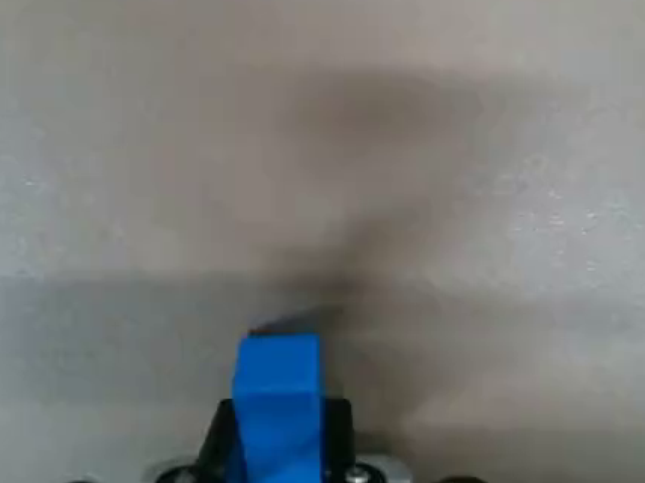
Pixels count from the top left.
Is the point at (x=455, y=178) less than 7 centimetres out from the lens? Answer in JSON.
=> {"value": false}
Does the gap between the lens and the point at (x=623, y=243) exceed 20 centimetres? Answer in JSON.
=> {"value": false}
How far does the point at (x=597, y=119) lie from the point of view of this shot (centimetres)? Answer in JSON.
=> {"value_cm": 11.5}
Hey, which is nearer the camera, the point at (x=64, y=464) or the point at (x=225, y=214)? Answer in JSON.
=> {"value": "point at (x=225, y=214)"}
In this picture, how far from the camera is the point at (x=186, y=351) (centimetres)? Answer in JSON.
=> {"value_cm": 14.8}
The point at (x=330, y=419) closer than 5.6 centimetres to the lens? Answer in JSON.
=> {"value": false}
